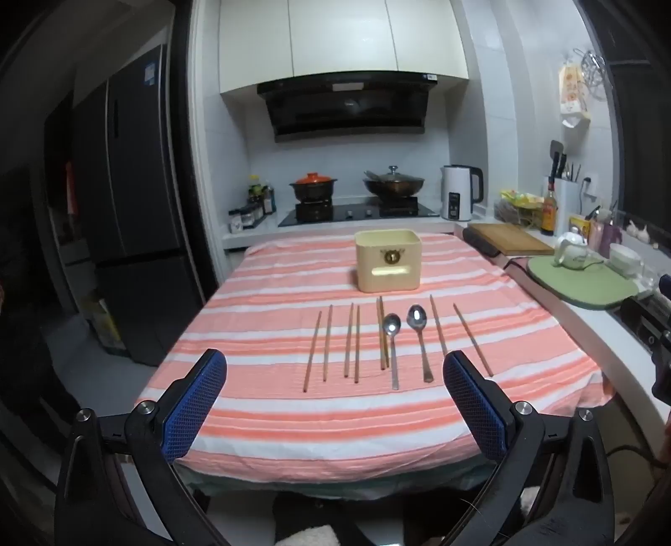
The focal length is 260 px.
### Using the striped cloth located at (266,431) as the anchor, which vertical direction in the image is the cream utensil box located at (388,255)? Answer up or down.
Up

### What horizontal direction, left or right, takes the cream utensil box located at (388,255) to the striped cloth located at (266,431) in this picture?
Left

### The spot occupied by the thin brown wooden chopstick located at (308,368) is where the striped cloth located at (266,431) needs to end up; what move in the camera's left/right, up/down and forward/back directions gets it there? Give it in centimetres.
5.0 centimeters to the right, 5.8 centimeters up, 11.6 centimeters forward

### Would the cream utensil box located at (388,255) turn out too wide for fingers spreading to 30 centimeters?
No

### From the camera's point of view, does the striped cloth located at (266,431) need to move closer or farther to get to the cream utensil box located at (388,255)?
Farther

